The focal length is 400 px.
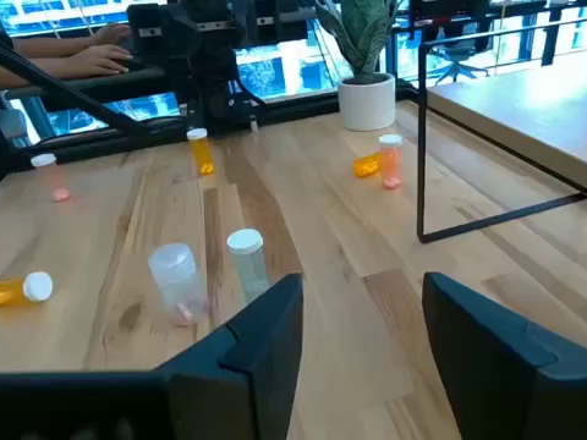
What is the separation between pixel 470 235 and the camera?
37.7 cm

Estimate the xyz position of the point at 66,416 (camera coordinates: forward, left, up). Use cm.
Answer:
(3.8, 2.1, -1.8)

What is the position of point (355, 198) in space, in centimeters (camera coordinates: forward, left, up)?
(46.9, -7.5, 2.6)

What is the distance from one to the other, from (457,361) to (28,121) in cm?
86.8

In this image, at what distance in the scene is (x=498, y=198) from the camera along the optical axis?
16.71 inches

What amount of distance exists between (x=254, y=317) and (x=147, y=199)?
502 millimetres

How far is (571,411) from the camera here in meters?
0.048

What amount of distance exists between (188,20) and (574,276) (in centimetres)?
51.3

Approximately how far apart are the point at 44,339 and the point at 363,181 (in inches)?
14.39

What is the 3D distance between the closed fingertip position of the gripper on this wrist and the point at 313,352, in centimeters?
19.8

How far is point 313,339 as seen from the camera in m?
0.299

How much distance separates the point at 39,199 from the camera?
59.1 cm

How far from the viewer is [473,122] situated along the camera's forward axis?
0.819 feet

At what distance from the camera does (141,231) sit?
1.563 ft

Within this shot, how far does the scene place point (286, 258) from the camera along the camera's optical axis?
391mm

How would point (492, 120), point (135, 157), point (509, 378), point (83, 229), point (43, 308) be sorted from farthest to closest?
point (135, 157)
point (83, 229)
point (43, 308)
point (492, 120)
point (509, 378)

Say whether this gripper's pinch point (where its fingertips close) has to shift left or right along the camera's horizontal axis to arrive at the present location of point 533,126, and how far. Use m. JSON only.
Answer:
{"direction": "right", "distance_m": 0.115}

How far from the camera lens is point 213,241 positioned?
1.431 feet

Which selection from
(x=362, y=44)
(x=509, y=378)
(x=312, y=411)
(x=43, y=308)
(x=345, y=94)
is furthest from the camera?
(x=345, y=94)

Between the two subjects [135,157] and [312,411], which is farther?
[135,157]

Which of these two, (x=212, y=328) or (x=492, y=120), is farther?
(x=212, y=328)

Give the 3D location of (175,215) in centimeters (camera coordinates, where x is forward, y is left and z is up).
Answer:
(49.7, 14.1, 0.5)

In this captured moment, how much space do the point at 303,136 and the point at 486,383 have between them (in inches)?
24.62

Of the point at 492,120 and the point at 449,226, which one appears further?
the point at 449,226

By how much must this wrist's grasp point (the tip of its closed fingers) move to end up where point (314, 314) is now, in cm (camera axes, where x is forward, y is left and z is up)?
(21.4, 0.3, -5.8)

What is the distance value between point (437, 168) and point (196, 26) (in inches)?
14.00

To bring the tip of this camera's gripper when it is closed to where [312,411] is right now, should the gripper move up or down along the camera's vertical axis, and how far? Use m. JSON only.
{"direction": "down", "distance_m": 0.103}
